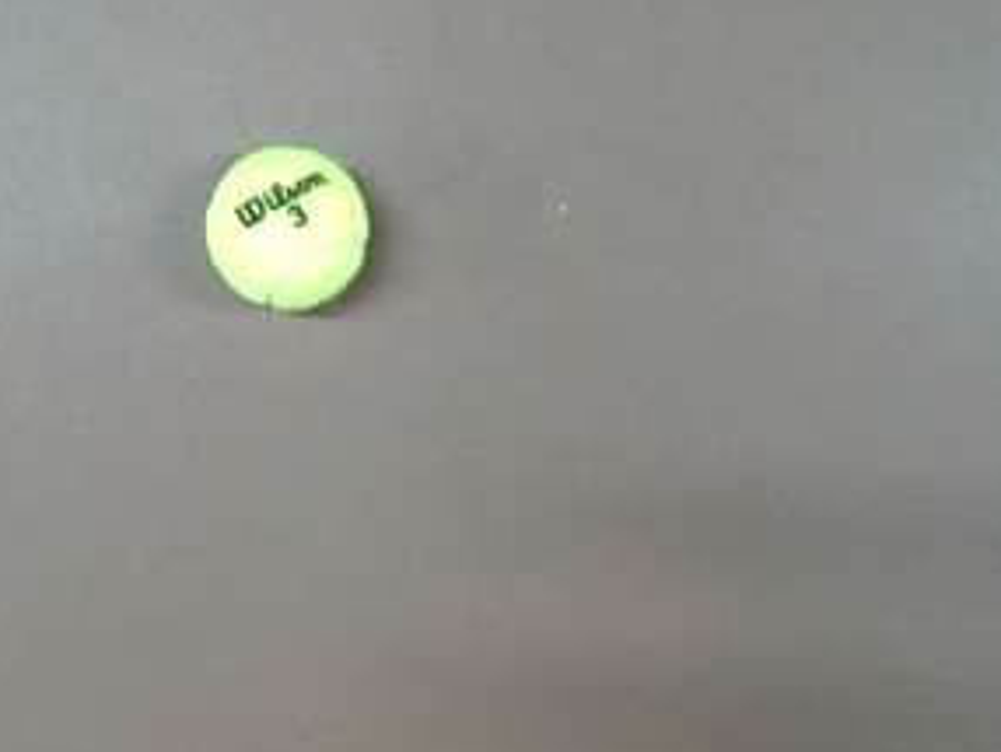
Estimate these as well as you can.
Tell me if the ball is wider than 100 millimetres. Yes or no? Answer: no
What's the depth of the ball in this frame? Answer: about 557 millimetres
